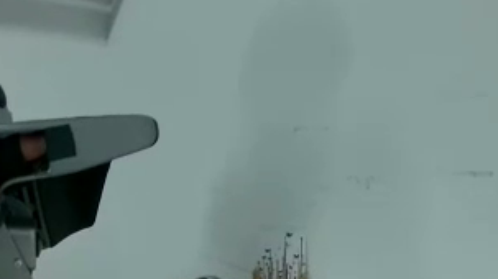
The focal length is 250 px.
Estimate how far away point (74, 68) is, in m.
0.836
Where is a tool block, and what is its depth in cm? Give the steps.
Position in the image: (281, 273)
Opposite edges: (253, 270), (308, 270)
Size in the image = 308 − 253 = 55 px
Real size ≈ 9.7 cm
Depth = focal length × real size / size in the image = 250 × 9.7 / 55 = 44.1 cm
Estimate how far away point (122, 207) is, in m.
0.869
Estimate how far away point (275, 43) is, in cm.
43.0
